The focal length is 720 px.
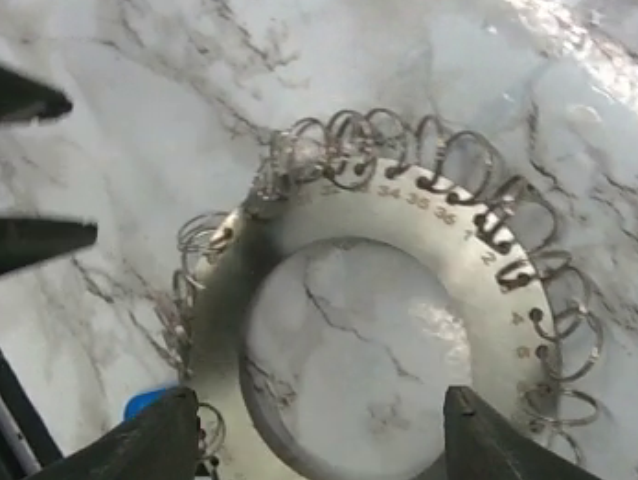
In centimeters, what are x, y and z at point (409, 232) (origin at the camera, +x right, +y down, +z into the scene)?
(3.0, -0.2, 24.0)

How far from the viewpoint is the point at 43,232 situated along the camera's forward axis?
0.630ft

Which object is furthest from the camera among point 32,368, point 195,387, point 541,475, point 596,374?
point 32,368

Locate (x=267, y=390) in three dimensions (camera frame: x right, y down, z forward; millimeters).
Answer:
(-19, 56, 267)

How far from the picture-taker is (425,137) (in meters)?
0.239

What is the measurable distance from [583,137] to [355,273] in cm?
8.6

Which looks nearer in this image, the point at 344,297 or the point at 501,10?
the point at 501,10

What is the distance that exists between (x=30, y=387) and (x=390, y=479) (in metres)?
0.184

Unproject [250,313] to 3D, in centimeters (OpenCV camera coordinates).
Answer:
(-2.5, 2.7, 26.7)

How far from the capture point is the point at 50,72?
0.331m

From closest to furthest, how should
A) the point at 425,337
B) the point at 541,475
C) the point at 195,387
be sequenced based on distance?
1. the point at 541,475
2. the point at 425,337
3. the point at 195,387

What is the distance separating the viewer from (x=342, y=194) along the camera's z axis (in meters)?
0.253

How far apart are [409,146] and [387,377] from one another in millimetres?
78

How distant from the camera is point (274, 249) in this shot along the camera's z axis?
0.863 ft

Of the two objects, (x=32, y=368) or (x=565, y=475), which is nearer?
(x=565, y=475)

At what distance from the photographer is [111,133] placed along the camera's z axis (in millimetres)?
311

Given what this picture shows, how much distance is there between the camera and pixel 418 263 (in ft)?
0.782

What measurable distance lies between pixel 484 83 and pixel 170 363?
0.162 metres

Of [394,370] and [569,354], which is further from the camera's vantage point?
[394,370]

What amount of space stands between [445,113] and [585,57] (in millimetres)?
45

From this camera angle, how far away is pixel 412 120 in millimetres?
242

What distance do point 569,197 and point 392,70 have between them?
0.073 m

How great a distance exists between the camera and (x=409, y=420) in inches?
9.38
